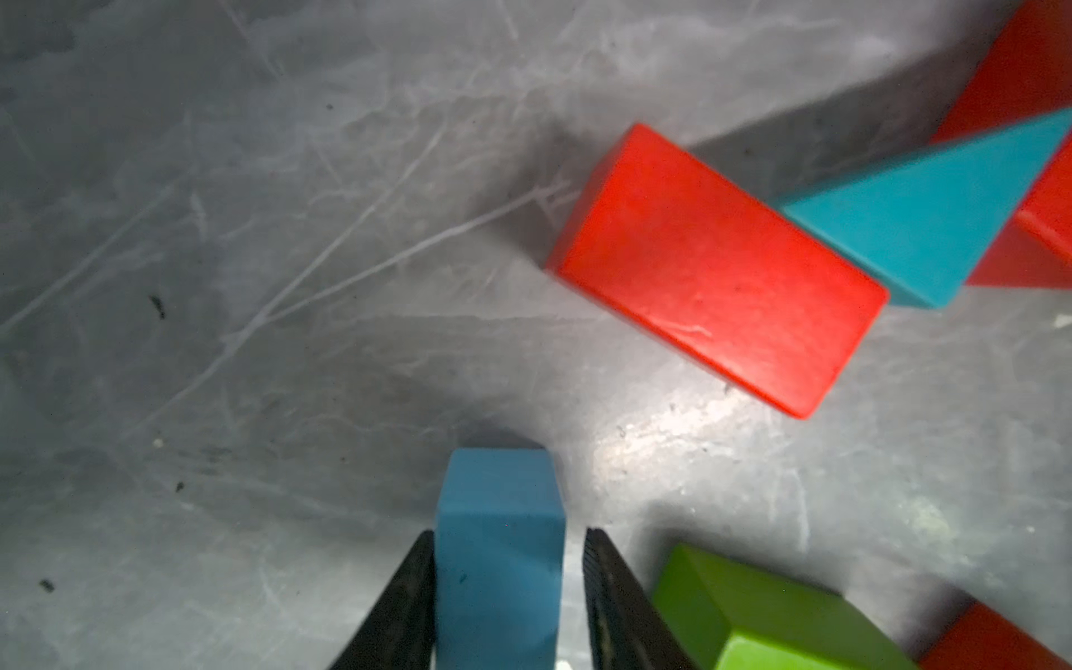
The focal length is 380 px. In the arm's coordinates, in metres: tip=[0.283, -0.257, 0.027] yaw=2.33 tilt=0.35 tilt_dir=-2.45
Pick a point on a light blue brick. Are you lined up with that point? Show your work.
Light blue brick: at (498, 550)
Spot straight below the gripper: (525, 547)
Error right in the image ≈ -0.006 m
Error up in the image ≈ 0.013 m
Image right, in the arm's axes = (cos(yaw), sin(yaw)) = (cos(2.33), sin(2.33)) = (-0.688, 0.725)
Image up, in the arm's axes = (-sin(yaw), cos(yaw)) = (-0.725, -0.688)
Move = error right · image right + error up · image up = -0.006 · (-0.688, 0.725) + 0.013 · (-0.725, -0.688) = (-0.005, -0.013) m
Target = tip + move = (0.283, -0.257) + (-0.005, -0.013) = (0.278, -0.270) m
Distance to move = √((-0.005)² + (-0.013)²) = 0.014 m
Lined up (within 0.02 m)? 0.014 < 0.02, so yes
